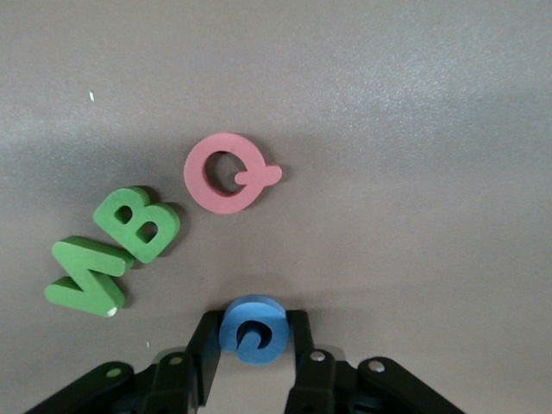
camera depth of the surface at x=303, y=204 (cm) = 14.5
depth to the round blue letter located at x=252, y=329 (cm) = 14.8
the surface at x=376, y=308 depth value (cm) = 15.5
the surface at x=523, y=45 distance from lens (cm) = 13.2
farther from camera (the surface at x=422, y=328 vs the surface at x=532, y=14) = surface at x=422, y=328
